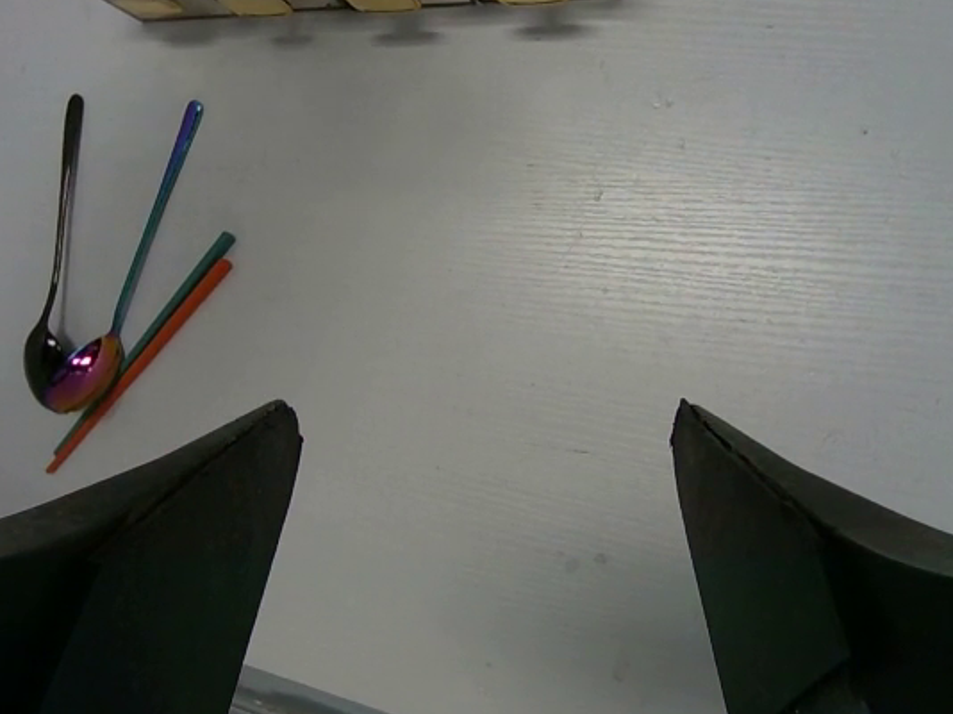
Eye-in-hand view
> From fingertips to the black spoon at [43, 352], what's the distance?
My estimate: 419 mm.
